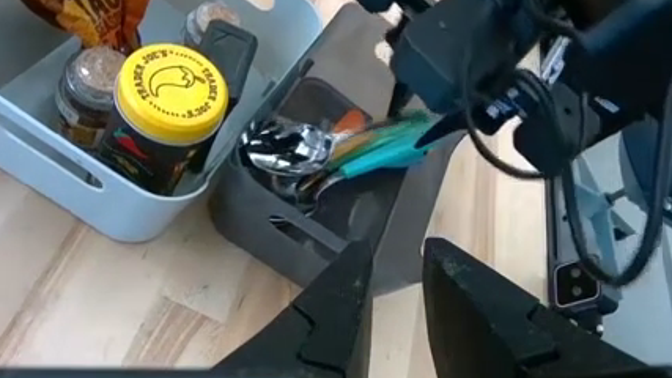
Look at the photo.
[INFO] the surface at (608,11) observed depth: 20.4 cm
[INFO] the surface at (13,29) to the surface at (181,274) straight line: 16.3 cm
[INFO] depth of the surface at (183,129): 22.6 cm
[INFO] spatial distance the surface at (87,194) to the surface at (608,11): 25.9 cm
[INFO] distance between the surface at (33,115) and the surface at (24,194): 4.8 cm
